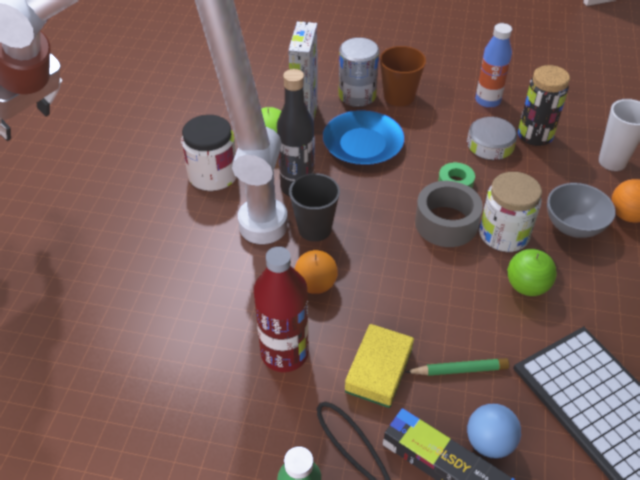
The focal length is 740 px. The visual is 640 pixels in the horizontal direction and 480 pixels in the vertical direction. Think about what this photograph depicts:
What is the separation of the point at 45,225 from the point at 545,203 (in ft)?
2.746

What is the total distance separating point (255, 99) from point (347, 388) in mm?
413

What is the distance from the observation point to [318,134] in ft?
4.505

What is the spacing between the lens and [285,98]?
1.134m

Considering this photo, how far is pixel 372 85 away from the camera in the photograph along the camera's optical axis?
1.397m

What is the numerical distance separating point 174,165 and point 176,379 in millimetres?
440

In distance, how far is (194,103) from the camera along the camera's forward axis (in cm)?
143.5

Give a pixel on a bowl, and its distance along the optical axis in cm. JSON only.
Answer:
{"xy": [580, 210], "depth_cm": 123.4}

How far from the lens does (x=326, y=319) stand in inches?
43.15

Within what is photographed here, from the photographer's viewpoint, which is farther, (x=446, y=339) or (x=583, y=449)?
(x=446, y=339)

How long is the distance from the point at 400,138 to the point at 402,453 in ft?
1.983

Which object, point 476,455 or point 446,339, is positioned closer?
point 476,455

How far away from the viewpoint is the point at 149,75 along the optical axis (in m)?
1.495

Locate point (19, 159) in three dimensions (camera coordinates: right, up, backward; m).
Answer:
(-0.540, 0.145, -1.329)

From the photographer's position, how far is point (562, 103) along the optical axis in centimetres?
128.2

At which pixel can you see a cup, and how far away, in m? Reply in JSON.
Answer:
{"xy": [621, 135], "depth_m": 1.242}

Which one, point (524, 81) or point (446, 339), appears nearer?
point (446, 339)

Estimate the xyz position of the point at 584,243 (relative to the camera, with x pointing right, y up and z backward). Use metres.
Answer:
(0.427, -0.006, -1.194)

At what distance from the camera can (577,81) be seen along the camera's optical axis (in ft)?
4.851
